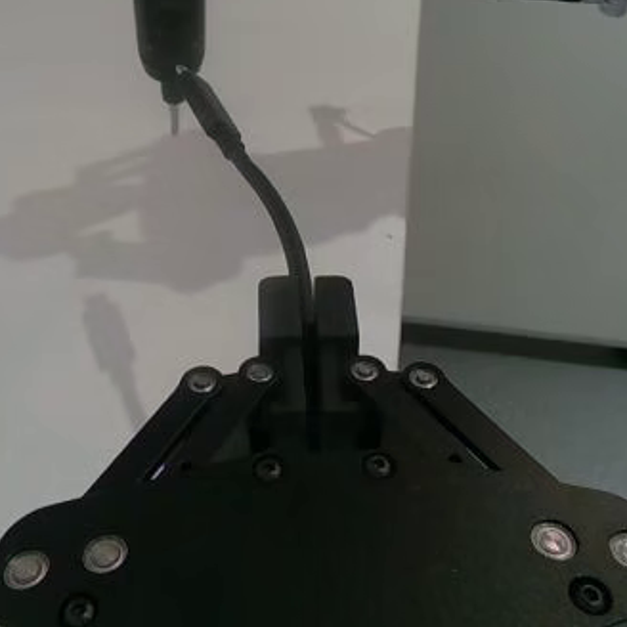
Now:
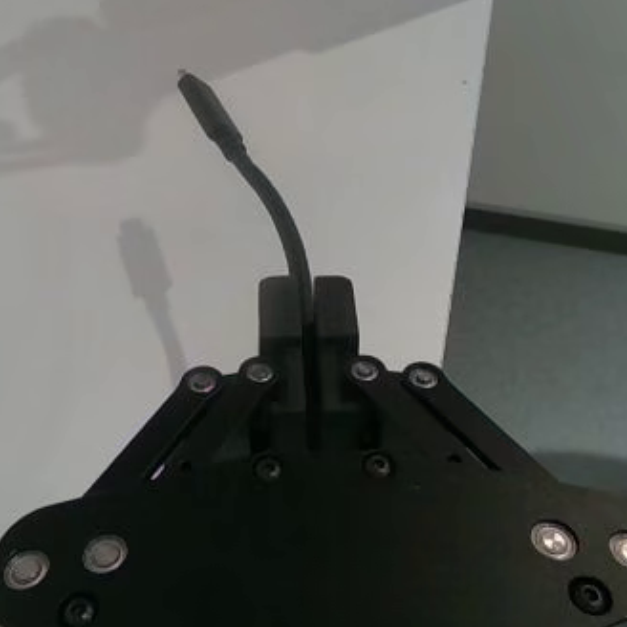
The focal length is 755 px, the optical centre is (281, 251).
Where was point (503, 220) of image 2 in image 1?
[439, 332]
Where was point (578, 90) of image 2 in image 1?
[498, 205]
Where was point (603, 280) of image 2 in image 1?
[536, 386]
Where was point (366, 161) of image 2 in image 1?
hidden
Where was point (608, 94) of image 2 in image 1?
[527, 208]
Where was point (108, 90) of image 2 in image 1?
[29, 247]
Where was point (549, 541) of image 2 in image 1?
on the gripper
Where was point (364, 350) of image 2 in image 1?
hidden
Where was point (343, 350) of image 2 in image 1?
on the gripper
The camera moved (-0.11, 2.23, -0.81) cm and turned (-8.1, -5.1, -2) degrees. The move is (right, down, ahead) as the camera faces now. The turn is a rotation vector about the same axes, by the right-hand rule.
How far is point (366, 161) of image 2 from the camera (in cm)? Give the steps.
Match in image 1: hidden, so can't triangulate
Depth ≈ 32.1 cm
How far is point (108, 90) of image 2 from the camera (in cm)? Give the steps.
Match in image 1: (29, 247)
Lens distortion: small
Corrected for the turn = (29, 247) rotated by (8.1, 5.1, 2) degrees = (102, 133)
Disparity in y = 133 − 90 = 43 px
Pixels from centre = 133 − 251 = -118 px
Depth = (focal length × move down − pixels from centre × move ahead) / disparity = (755 × 2.23 − (-118) × (-0.81)) / 43 = (1683.65 − 95.58) / 43 = 1588.07 / 43 = 36.9 cm
